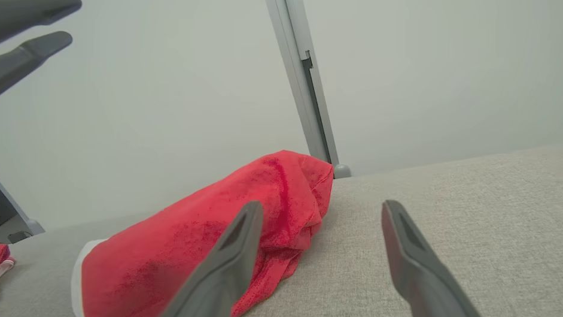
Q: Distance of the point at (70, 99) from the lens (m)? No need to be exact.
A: around 0.79 metres
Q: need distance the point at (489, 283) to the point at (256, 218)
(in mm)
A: around 164 millimetres
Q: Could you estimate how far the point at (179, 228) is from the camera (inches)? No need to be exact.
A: around 7 inches
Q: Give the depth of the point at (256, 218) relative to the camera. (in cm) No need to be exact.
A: around 10 centimetres
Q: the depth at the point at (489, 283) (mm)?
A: around 164 millimetres
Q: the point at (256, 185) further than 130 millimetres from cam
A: yes
